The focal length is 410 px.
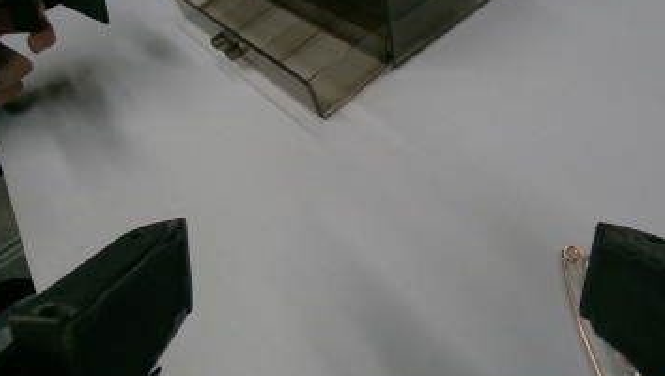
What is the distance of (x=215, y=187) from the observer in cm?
26.1

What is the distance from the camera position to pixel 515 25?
281 millimetres

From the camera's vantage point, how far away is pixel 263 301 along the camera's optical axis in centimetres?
20.4

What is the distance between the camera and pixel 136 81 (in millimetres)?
362

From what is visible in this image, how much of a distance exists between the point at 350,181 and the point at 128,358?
178 mm

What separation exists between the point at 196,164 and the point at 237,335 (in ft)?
0.420

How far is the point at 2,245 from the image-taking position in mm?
1257

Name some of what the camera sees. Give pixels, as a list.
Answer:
- pin [590,343]

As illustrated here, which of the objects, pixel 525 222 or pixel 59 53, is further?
pixel 59 53

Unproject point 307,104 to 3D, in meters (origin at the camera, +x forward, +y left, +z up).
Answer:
(0.280, 0.017, 0.057)

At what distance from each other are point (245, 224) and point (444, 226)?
11.2 cm

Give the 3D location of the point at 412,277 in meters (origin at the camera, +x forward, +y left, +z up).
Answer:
(0.192, -0.038, -0.042)

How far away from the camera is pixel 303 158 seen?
25.6 centimetres

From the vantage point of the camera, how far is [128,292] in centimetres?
6.6

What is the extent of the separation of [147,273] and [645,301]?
8.8 centimetres

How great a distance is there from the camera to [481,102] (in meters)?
0.246

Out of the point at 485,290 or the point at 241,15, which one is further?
the point at 241,15

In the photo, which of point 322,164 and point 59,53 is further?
point 59,53
